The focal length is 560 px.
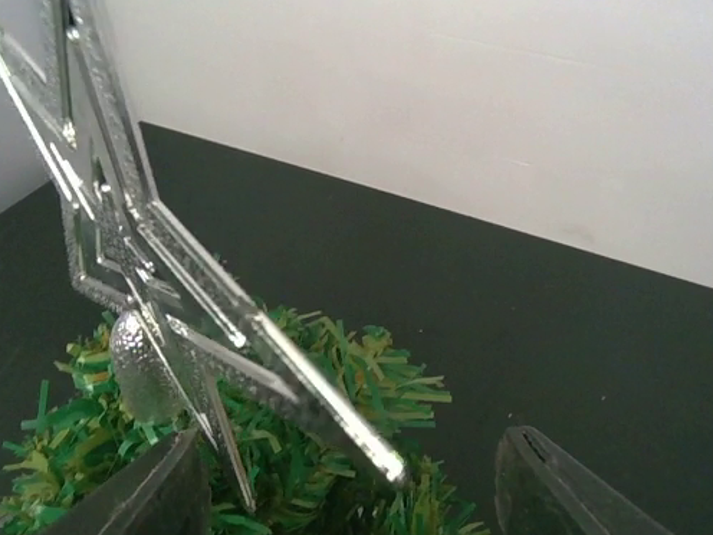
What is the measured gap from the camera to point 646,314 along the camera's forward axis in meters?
0.532

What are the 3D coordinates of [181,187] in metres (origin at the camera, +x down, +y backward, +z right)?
(-0.095, -0.664, -0.209)

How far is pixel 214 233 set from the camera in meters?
0.603

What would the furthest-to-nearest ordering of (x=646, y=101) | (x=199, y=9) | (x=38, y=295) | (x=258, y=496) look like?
(x=199, y=9) > (x=38, y=295) > (x=646, y=101) > (x=258, y=496)

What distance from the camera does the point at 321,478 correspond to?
0.157 m

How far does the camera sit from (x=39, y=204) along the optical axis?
635 millimetres

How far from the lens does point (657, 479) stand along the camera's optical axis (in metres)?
0.415

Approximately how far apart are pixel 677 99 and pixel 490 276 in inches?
8.69

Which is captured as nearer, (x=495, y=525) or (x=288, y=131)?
(x=495, y=525)

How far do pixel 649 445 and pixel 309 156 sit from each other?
466mm

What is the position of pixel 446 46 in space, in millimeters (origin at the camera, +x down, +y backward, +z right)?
(-208, -528, 84)

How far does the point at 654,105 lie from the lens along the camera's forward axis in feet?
1.579

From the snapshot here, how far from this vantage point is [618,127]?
19.90 inches

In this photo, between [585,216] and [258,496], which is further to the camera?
[585,216]

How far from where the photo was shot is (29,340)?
49.2 cm

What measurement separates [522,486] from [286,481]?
79mm

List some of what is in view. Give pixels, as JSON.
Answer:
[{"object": "star", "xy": [128, 246]}]

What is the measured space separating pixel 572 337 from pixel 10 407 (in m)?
0.480
